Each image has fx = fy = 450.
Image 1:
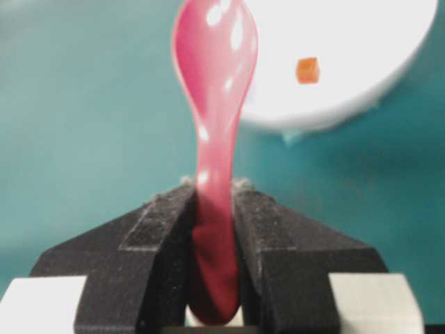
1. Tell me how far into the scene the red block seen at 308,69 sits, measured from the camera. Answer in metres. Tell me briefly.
It's about 0.314m away.
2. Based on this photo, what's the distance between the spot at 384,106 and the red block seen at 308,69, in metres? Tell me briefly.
The distance is about 0.058m.
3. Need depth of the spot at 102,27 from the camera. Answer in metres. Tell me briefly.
The camera is 0.498m from the spot at 102,27.
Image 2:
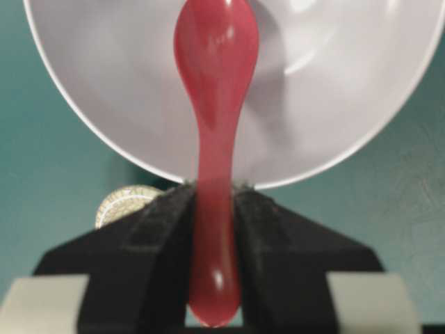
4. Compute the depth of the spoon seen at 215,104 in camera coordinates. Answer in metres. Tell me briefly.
Around 0.170m.
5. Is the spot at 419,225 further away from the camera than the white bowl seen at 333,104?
yes
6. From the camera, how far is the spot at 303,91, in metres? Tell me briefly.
Roughly 0.206m from the viewpoint.
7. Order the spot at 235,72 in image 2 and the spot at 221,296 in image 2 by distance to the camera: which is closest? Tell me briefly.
The nearer one is the spot at 221,296 in image 2.
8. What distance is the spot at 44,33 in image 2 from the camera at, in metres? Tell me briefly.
Somewhere near 0.174m.
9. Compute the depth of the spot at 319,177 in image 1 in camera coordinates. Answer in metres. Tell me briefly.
I'd say 0.291m.
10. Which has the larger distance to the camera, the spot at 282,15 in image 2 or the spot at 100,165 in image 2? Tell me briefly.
The spot at 100,165 in image 2, it's more distant.
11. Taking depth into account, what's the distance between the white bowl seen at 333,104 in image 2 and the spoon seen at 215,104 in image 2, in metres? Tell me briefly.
0.055m
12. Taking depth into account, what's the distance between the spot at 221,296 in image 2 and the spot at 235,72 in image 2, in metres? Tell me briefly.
They're about 0.084m apart.
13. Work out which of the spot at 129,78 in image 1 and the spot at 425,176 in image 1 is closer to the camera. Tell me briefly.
The spot at 425,176 in image 1, it seems.
